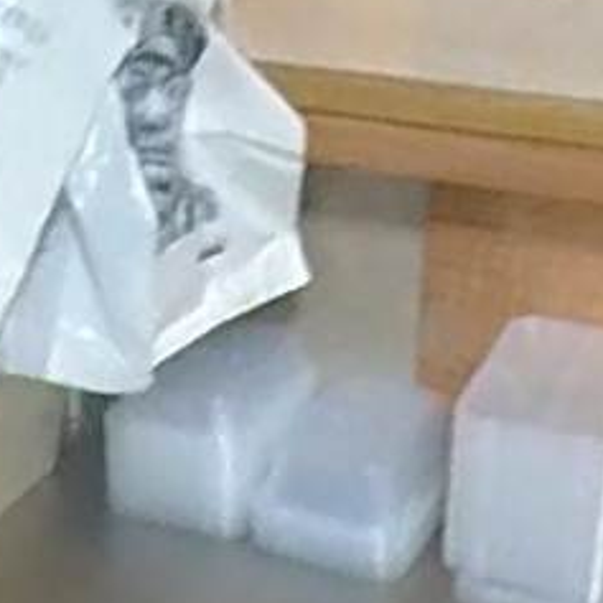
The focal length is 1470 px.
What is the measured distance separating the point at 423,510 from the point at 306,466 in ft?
0.290

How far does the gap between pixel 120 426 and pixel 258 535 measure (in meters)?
0.129

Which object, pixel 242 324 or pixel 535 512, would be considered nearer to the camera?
pixel 535 512

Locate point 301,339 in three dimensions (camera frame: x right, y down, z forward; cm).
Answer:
(0.0, 3.0, 117.2)

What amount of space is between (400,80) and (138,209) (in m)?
0.212

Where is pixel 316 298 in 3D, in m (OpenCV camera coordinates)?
(0.012, -0.002, 1.160)

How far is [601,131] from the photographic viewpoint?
40.04 inches

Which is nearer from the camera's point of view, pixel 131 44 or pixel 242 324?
pixel 131 44

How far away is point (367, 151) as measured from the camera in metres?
1.084

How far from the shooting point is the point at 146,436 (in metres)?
1.077

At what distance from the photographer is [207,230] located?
3.563 ft

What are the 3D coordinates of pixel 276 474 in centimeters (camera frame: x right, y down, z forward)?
(-1.9, 12.5, 106.4)

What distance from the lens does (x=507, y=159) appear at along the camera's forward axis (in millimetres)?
1062

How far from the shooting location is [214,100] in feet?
3.415

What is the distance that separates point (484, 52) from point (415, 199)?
12.7cm

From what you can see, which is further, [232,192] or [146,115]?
[232,192]

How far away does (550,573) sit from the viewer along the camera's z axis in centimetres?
97.6

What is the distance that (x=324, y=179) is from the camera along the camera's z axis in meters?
1.097

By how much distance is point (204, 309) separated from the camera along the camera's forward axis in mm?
1089

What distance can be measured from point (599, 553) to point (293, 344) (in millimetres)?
316

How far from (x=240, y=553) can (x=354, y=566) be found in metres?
0.082
